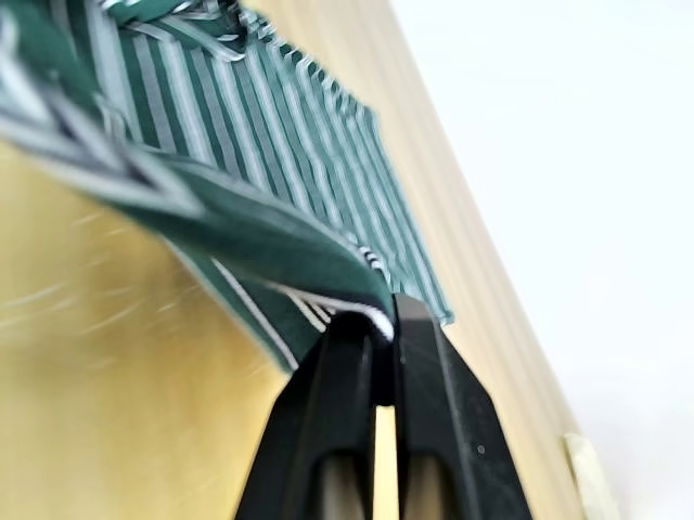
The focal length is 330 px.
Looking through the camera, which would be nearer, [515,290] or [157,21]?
[157,21]

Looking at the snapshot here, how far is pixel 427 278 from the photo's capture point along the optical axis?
388mm

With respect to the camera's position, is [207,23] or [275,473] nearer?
[275,473]

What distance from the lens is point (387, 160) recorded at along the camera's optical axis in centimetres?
40.9

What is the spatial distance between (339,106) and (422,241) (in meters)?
0.180

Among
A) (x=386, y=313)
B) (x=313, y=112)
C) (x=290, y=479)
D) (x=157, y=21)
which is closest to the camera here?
(x=290, y=479)

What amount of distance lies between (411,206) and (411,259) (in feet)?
0.284

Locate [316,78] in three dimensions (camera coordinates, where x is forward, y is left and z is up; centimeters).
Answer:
(33.7, 3.5, 20.7)

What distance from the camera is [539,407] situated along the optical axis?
0.558 m

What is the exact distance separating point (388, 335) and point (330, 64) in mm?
396

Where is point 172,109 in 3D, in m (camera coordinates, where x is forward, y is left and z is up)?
(0.207, 0.112, 0.108)

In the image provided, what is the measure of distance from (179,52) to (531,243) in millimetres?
650

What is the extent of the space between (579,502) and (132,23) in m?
0.837

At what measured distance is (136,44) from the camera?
0.656 ft

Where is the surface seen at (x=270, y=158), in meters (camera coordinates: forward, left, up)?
(0.269, 0.065, 0.100)

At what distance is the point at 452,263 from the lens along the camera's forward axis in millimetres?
475

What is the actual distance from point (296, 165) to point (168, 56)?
113mm

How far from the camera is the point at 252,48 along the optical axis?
0.278 m

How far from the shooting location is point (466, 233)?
58.7 cm

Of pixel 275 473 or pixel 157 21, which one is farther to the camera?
pixel 157 21

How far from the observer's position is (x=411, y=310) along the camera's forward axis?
78mm

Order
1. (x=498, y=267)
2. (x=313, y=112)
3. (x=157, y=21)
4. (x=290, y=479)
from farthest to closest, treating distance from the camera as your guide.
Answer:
(x=498, y=267) > (x=313, y=112) > (x=157, y=21) > (x=290, y=479)

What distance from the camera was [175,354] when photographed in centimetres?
15.4
